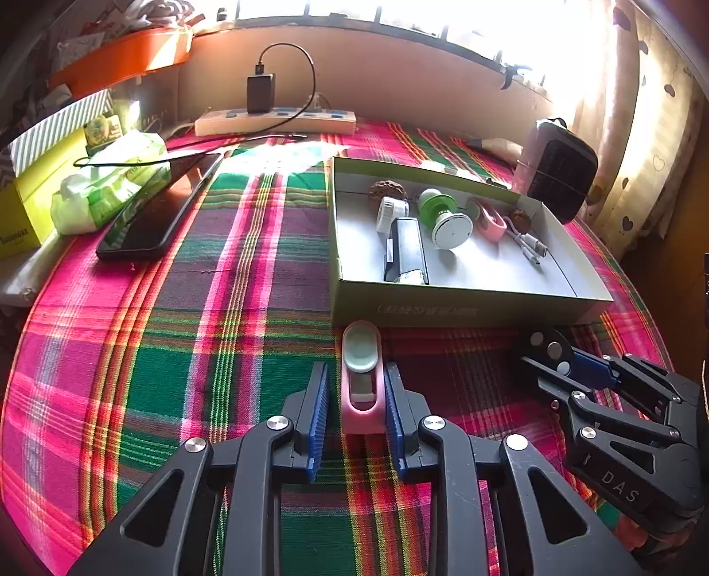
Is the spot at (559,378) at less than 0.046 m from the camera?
No
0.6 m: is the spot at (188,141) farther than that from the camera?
No
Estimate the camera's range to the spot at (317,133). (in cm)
34.7 cm
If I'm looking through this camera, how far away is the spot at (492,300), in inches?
5.3 in
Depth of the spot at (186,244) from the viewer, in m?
0.169 m
